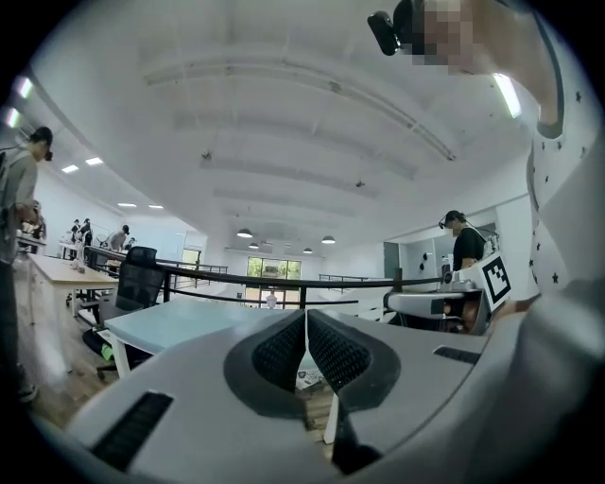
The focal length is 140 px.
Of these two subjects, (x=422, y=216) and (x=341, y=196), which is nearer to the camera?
(x=422, y=216)

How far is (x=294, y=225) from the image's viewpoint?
6.862 metres

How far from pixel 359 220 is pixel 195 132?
5.749 m

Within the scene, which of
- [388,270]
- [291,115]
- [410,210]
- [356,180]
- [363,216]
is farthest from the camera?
[363,216]

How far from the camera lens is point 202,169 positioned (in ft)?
10.866

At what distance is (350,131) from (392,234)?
3.053 metres

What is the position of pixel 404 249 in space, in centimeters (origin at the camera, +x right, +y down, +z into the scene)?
(386.5, 36.3, 484.7)

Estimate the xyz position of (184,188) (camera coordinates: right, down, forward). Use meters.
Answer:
(-3.020, -1.300, 2.890)

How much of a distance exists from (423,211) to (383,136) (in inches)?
79.68

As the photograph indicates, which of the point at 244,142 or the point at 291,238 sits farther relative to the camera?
the point at 291,238

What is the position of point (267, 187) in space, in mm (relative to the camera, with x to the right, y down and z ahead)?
(-1178, -1671, 4341)

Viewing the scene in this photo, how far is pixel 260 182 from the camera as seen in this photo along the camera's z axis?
4101 mm

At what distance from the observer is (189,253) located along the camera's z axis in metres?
4.518

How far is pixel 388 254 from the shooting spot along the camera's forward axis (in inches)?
181.80

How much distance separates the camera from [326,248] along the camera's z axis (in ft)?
24.705

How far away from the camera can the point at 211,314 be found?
806 mm

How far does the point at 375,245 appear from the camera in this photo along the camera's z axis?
15.766 ft

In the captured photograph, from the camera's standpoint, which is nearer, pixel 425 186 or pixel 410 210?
pixel 425 186

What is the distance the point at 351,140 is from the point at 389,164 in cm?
113.9

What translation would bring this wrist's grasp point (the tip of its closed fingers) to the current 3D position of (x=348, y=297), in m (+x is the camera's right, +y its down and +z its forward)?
(1.081, 1.361, 3.162)

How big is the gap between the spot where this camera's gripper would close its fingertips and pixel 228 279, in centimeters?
136.8

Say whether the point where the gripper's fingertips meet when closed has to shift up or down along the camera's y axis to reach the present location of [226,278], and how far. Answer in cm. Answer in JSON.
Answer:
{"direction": "down", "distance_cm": 31.2}

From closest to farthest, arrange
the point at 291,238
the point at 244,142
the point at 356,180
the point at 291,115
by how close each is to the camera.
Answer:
the point at 291,115, the point at 244,142, the point at 356,180, the point at 291,238

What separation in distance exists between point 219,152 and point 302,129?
2039mm

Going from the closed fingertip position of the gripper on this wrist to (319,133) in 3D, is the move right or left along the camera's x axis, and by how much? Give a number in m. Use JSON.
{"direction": "right", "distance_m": 0.284}

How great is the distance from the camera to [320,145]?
2481 millimetres

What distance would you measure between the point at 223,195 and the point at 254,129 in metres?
2.928
